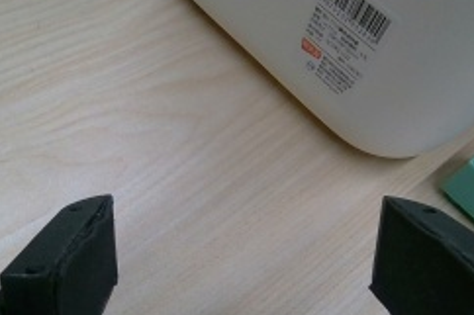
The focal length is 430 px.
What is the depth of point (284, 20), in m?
0.159
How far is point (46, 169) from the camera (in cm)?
15.9
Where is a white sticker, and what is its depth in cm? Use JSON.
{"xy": [347, 24], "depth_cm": 13.9}
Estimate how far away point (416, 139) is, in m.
0.160
